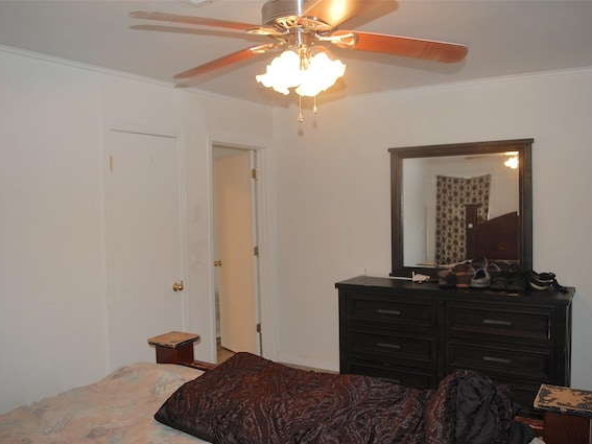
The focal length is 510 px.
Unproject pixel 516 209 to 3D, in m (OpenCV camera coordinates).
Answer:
(1.65, -0.09, 3.78)

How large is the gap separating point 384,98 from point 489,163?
1.04m

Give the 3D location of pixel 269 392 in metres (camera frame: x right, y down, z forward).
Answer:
(-0.10, 0.68, 2.04)

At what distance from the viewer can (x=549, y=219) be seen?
12.1 ft

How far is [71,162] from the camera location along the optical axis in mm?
3210

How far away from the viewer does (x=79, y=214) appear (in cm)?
325

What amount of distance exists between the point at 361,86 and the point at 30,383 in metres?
3.10

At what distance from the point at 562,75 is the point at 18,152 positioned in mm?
3624

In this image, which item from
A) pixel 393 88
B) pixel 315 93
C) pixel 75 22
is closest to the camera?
pixel 315 93

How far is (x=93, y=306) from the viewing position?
10.9 ft

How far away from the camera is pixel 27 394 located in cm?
299

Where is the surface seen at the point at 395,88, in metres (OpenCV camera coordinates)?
(0.81, -1.09, 4.15)

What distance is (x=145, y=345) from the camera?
3.66 meters

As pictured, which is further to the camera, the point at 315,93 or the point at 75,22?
the point at 75,22

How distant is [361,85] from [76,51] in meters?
2.08

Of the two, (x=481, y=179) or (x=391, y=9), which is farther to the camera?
(x=481, y=179)

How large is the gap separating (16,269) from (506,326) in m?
3.08

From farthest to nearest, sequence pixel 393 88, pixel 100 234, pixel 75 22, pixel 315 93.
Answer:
pixel 393 88
pixel 100 234
pixel 75 22
pixel 315 93

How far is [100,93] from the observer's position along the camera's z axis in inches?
133

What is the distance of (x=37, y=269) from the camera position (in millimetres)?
3025

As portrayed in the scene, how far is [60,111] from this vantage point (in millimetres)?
3160

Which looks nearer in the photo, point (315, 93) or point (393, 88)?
point (315, 93)

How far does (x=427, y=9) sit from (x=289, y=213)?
2.66 m
